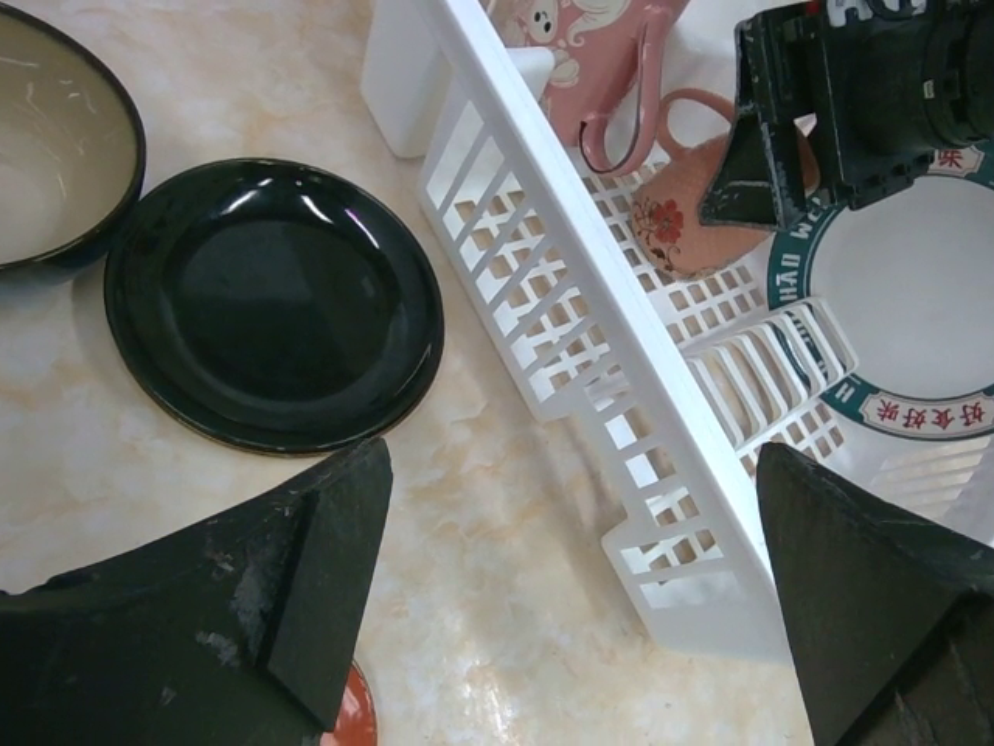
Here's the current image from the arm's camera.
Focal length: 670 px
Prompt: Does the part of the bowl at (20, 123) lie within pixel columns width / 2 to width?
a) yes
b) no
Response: b

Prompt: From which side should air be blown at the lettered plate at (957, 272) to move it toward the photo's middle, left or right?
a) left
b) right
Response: b

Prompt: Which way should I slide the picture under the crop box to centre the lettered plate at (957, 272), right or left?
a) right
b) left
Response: b

